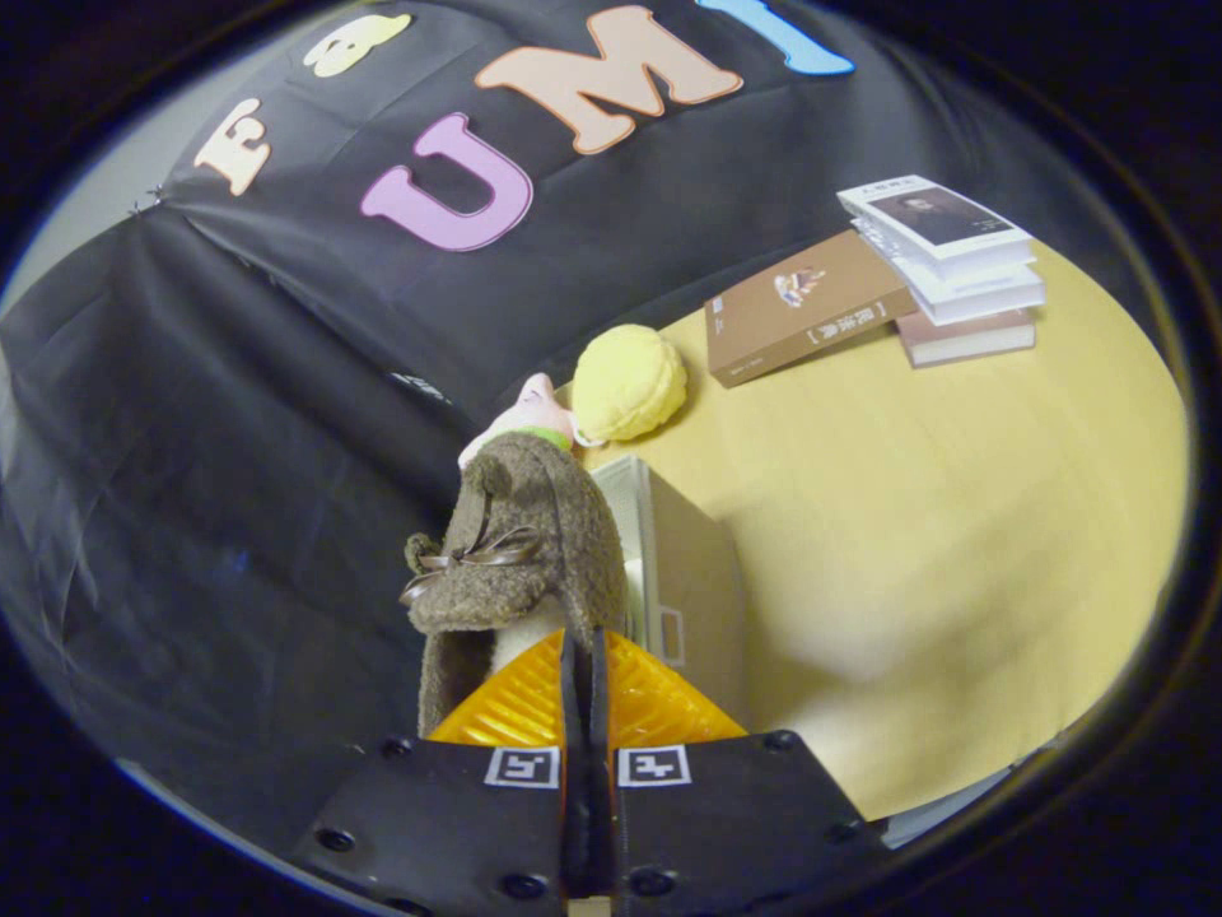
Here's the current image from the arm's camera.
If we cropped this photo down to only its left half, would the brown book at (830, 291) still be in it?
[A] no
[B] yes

A

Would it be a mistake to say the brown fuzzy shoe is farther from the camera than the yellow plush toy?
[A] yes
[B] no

A

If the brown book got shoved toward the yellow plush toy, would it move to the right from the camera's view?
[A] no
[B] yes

A

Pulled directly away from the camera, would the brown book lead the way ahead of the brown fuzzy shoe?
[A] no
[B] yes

B

